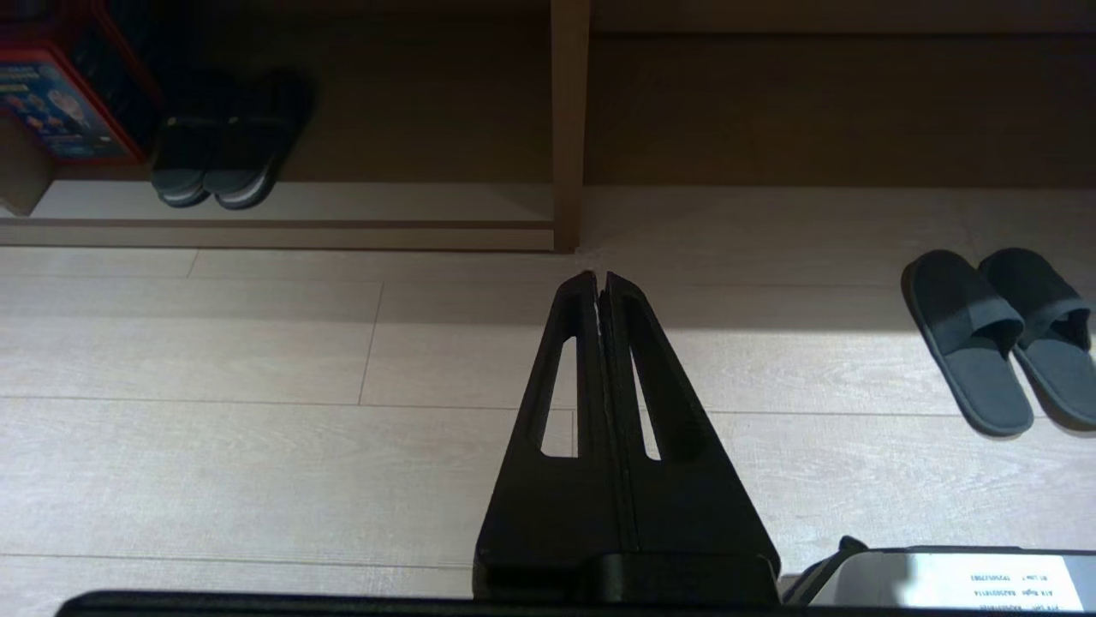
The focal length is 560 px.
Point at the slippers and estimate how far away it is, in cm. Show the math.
Pixel: (997, 343)
Edges: (932, 251), (1026, 429)
Size in the image = √((1026 − 932)² + (429 − 251)²) = 201 px
Real size ≈ 26.7 cm
Depth = focal length × real size / size in the image = 560 × 26.7 / 201 = 74.4 cm
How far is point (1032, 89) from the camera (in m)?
1.003
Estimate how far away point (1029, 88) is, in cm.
100.3
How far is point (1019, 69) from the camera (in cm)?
102.7
